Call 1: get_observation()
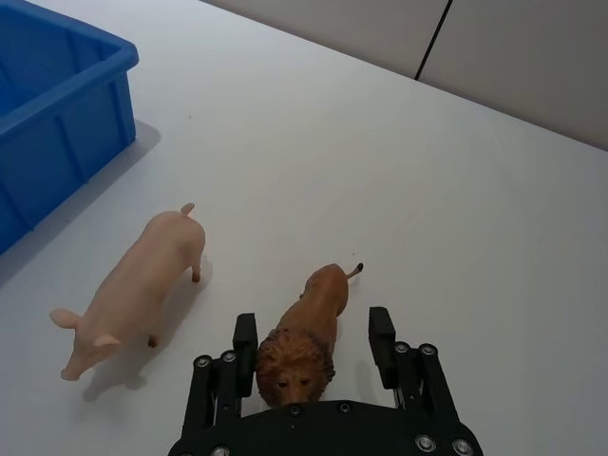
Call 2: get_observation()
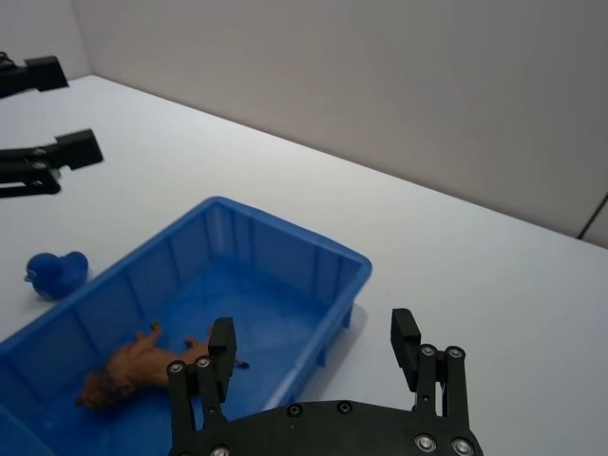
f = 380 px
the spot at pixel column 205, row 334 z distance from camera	33 cm
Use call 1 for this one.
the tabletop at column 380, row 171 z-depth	33 cm
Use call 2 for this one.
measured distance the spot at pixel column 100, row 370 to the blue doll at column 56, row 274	12 cm
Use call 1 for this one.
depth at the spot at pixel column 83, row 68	27 cm
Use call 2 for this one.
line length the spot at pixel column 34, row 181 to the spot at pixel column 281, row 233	20 cm
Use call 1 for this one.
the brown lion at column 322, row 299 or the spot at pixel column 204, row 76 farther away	the spot at pixel column 204, row 76
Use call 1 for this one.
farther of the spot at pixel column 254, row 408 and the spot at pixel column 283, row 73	the spot at pixel column 283, row 73
